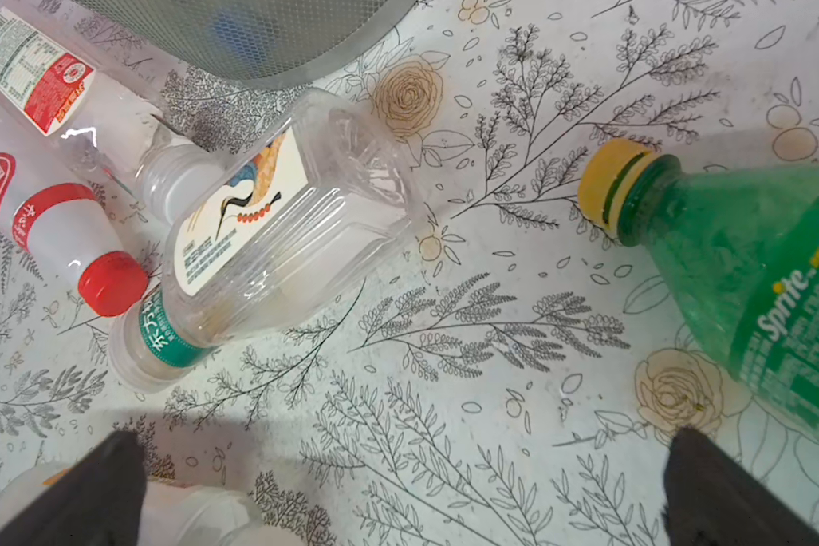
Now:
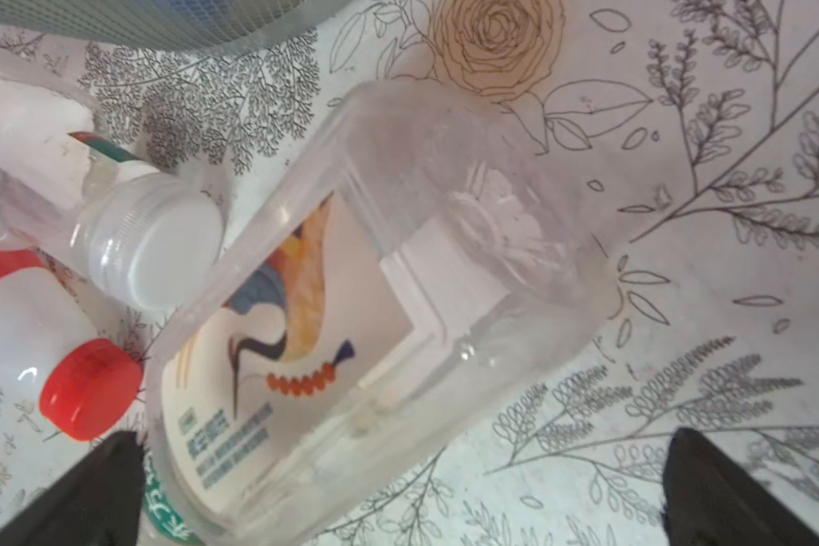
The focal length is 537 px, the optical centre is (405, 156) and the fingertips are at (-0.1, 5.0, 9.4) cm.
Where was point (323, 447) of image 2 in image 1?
[256, 248]
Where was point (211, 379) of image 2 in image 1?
[208, 222]
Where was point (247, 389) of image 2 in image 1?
[226, 223]
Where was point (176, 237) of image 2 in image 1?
[199, 183]
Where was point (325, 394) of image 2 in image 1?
[263, 218]
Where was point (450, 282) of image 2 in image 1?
[334, 172]
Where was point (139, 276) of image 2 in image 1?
[172, 198]
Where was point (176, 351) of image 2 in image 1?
[191, 213]
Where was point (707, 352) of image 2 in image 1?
[476, 280]
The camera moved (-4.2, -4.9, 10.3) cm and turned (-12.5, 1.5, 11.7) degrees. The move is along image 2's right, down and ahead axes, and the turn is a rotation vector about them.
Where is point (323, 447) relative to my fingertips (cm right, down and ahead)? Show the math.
In image 1: (256, 248)
Lens distortion: small
Without the rotation = (256, 248) rotated by (12.5, -1.5, -11.7) degrees = (254, 160)
Shift in y = 160 - 447 = -287 px
Pixels from centre = 160 - 156 = 4 px
Depth = (focal length * move down - pixels from centre * move ahead) / shift = (537 * (-4.9) - 4 * 10.3) / (-287) = (-2631.3 - 41.2) / (-287) = -2672.5 / (-287) = 9.3 cm
Right of the camera ~ -1.4 cm
Down from the camera ~ 4.7 cm
From the fingertips = (right, down, depth) - fingertips = (-1.4, 4.7, 9.3) - (-0.1, 5.0, 9.4) = (-1.3, -0.3, -0.1) cm
Is that point where the fingertips would close? yes
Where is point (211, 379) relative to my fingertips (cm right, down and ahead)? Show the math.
In image 1: (208, 222)
Lens distortion: small
Without the rotation = (208, 222) rotated by (12.5, -1.5, -11.7) degrees = (200, 145)
Shift in y = 145 - 379 = -234 px
Pixels from centre = 145 - 156 = -11 px
Depth = (focal length * move down - pixels from centre * move ahead) / shift = (537 * (-4.9) - (-11) * 10.3) / (-234) = (-2631.3 - (-113.3)) / (-234) = -2518 / (-234) = 10.8 cm
Right of the camera ~ -3.9 cm
Down from the camera ~ 4.2 cm
From the fingertips = (right, down, depth) - fingertips = (-3.9, 4.2, 10.8) - (-0.1, 5.0, 9.4) = (-3.8, -0.8, 1.4) cm
Is that point where the fingertips would close? no
